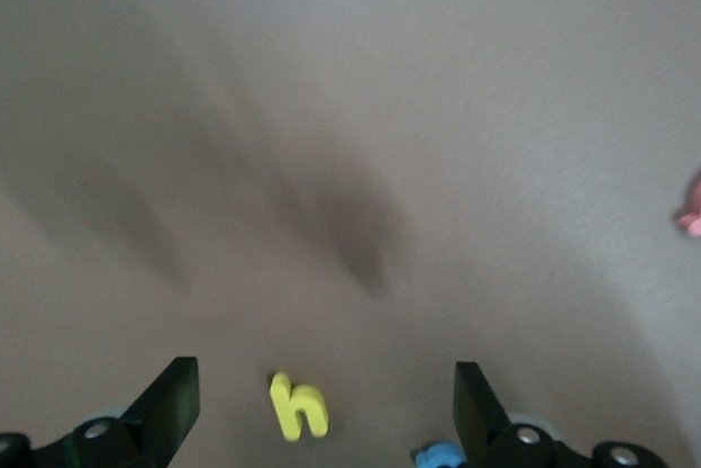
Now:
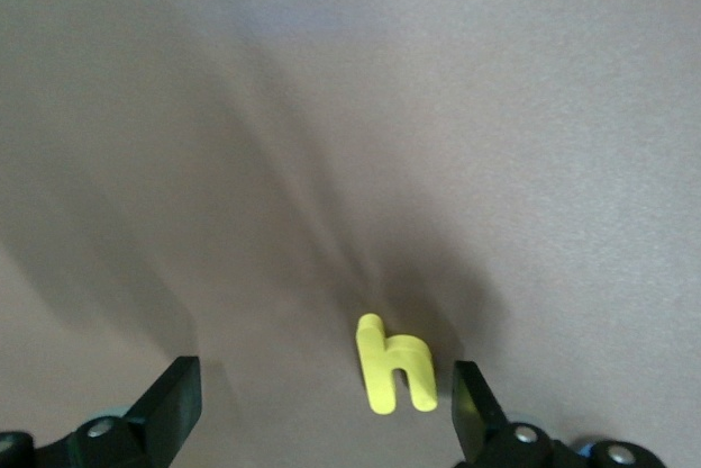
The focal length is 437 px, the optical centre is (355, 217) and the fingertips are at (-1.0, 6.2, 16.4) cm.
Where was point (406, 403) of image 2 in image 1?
[307, 433]
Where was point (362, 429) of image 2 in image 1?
[278, 452]
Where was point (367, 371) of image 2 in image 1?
[279, 412]
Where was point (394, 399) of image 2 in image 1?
[299, 431]
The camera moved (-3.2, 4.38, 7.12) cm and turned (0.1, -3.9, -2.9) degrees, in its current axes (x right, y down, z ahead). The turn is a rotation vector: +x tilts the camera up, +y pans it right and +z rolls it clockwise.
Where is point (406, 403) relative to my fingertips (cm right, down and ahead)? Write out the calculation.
In image 1: (307, 433)
Lens distortion: small
Without the rotation = (307, 433) rotated by (-0.1, 3.9, 2.9) degrees = (326, 431)
Disparity in x = 326 - 406 = -80 px
Pixels from centre = 326 - 355 = -29 px
Depth = (focal length * move right - pixels from centre * move ahead) / disparity = (437 * (-3.2) - (-29) * 7.12) / (-80) = (-1398.4 - (-206.48)) / (-80) = -1191.92 / (-80) = 14.9 cm
Right of the camera = (x - centre x) * depth / focal length = (406 - 355) * 14.9 / 437 = 1.7 cm
Down from the camera = (y - centre y) * depth / focal length = (403 - 217) * 14.9 / 437 = 6.3 cm
From the fingertips = (right, down, depth) - fingertips = (1.7, 6.3, 14.9) - (-1.0, 6.2, 16.4) = (2.7, 0.1, -1.5) cm
Is that point where the fingertips would close? maybe
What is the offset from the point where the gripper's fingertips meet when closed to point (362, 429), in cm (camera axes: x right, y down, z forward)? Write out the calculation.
In image 1: (278, 452)
Lens distortion: small
Without the rotation = (278, 452) rotated by (-0.1, 3.9, 2.9) degrees = (297, 447)
Disparity in x = 297 - 362 = -65 px
Pixels from centre = 297 - 355 = -58 px
Depth = (focal length * move right - pixels from centre * move ahead) / disparity = (437 * (-3.2) - (-58) * 7.12) / (-65) = (-1398.4 - (-412.96)) / (-65) = -985.44 / (-65) = 15.2 cm
Right of the camera = (x - centre x) * depth / focal length = (362 - 355) * 15.2 / 437 = 0.2 cm
Down from the camera = (y - centre y) * depth / focal length = (429 - 217) * 15.2 / 437 = 7.4 cm
From the fingertips = (right, down, depth) - fingertips = (0.2, 7.4, 15.2) - (-1.0, 6.2, 16.4) = (1.2, 1.2, -1.2) cm
Is that point where the fingertips would close? maybe
